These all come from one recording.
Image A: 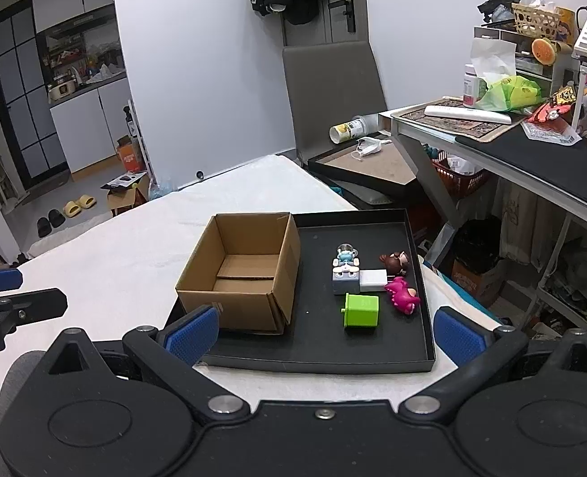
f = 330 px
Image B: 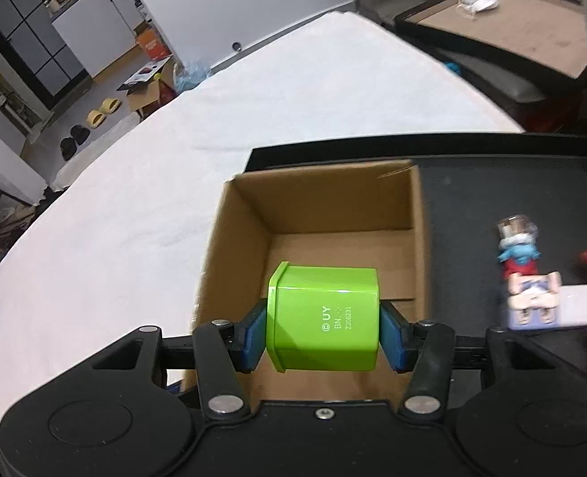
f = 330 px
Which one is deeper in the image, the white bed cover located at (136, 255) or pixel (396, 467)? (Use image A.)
the white bed cover located at (136, 255)
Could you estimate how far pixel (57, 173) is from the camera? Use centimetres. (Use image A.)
283.8 cm
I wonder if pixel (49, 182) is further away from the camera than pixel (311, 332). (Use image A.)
yes
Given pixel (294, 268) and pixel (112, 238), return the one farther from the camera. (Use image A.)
pixel (112, 238)
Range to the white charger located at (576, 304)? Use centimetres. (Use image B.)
19.7 cm
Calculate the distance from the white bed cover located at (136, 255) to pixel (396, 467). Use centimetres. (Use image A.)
80.2 cm
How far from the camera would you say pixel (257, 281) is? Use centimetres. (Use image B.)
30.4 cm
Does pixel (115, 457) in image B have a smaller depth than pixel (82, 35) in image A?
yes
